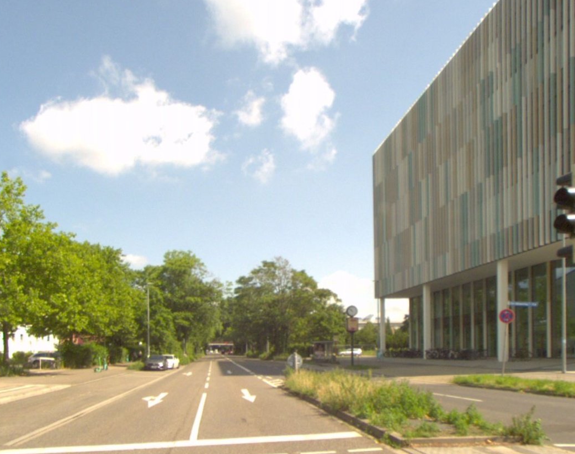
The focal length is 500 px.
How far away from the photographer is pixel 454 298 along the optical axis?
58075 millimetres

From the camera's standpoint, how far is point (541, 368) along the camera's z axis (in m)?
31.4

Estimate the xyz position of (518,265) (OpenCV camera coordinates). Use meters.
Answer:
(18.92, 3.48, 43.57)

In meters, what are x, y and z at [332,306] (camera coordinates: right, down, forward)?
(6.97, 12.52, 79.57)

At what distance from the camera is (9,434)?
972cm

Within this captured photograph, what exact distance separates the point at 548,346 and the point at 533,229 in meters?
10.4

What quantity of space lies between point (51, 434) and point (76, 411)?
396cm

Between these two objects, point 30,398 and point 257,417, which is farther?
point 30,398

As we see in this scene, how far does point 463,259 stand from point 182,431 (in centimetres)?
4125

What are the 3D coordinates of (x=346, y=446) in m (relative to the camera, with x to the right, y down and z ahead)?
(1.00, 3.62, 7.91)

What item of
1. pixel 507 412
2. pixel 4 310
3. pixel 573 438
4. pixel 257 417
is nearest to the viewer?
pixel 573 438

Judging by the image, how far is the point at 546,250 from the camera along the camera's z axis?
37.2 metres

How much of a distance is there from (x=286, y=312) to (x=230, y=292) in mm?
11916

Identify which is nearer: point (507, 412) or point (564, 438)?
point (564, 438)

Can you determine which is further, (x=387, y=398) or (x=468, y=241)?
(x=468, y=241)

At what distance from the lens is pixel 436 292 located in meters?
63.1

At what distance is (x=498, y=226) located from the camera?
41578mm

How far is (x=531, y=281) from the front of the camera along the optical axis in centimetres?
4416

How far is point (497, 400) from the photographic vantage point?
15.6 meters

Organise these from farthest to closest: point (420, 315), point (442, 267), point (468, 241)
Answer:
point (420, 315), point (442, 267), point (468, 241)

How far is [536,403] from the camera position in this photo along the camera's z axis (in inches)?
592

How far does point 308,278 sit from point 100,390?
201ft

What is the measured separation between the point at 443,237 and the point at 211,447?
46162 millimetres
